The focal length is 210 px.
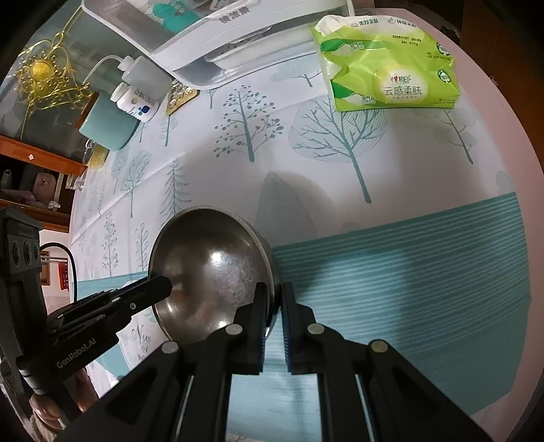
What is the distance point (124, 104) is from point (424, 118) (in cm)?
44.9

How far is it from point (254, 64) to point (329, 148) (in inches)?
6.73

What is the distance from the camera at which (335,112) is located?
17.2 cm

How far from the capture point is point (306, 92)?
18.7 cm

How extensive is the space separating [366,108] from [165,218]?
259mm

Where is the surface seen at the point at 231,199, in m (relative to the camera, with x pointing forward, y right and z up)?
(0.203, -0.042, 0.035)

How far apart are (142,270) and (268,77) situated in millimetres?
313

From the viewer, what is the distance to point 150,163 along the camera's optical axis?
27.6 centimetres

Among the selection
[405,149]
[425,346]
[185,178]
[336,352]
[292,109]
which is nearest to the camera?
[336,352]

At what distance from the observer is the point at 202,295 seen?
0.494 ft

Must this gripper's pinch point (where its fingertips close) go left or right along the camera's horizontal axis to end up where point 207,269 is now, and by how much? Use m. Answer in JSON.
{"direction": "left", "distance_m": 0.050}

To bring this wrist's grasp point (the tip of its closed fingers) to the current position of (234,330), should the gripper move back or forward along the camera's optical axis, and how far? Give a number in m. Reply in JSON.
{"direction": "back", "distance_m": 0.053}

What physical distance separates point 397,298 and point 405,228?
0.178 ft

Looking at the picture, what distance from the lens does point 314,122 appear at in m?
0.18

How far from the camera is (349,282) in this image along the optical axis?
0.497 ft

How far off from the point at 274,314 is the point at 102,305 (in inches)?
6.01

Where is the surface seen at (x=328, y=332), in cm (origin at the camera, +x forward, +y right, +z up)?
(7.6, 2.2, -4.0)

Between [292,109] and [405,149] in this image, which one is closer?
[405,149]

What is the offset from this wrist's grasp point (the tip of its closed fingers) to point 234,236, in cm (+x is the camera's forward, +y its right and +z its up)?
(1.1, -2.7, 3.5)

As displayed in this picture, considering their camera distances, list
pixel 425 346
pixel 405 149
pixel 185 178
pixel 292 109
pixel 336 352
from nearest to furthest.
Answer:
1. pixel 336 352
2. pixel 425 346
3. pixel 405 149
4. pixel 292 109
5. pixel 185 178

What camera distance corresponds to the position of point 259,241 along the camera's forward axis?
120mm

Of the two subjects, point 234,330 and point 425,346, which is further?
point 425,346

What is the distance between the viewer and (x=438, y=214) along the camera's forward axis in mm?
128

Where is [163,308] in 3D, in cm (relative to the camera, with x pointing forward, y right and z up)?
(14.6, -8.9, -6.1)

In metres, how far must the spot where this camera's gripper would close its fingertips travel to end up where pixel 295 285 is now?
0.04

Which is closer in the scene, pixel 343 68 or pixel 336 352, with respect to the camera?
pixel 336 352

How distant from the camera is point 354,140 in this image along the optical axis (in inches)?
6.41
